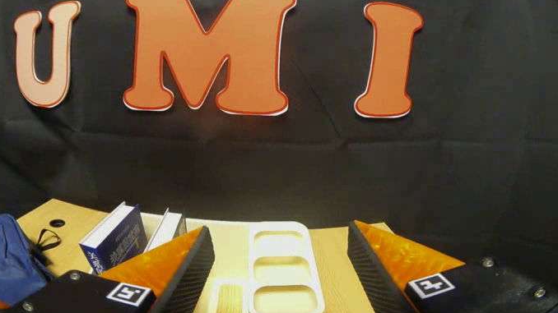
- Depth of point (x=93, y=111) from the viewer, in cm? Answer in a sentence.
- Seen from the camera, point (x=93, y=111) lies at a depth of 49.3 centimeters.
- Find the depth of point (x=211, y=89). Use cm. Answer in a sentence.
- In camera coordinates, point (x=211, y=89) has a depth of 48.5 centimeters.
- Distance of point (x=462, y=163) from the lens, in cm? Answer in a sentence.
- The range from the camera to point (x=462, y=163) is 60.3 centimeters.
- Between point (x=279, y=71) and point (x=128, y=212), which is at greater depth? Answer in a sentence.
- Comparing point (x=128, y=212) and point (x=279, y=71), the more distant object is point (x=279, y=71).
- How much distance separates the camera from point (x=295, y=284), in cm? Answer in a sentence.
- The camera sees point (x=295, y=284) at a depth of 32.7 centimeters.
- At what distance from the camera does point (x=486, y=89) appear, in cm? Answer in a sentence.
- The distance from the camera to point (x=486, y=89) comes out to 53.3 centimeters.
